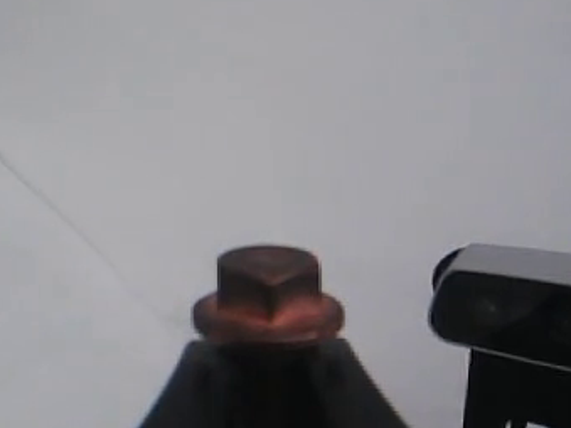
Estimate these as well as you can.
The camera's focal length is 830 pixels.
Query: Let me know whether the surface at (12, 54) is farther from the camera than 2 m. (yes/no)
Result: No
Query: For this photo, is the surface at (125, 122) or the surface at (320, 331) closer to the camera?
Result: The surface at (320, 331)
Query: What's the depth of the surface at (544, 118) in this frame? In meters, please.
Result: 0.587 m
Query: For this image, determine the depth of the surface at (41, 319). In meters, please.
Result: 0.606 m
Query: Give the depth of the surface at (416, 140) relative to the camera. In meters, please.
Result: 0.614 m
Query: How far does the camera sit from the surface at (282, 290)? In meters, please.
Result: 0.108 m
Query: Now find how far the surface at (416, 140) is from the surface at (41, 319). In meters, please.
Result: 0.304 m
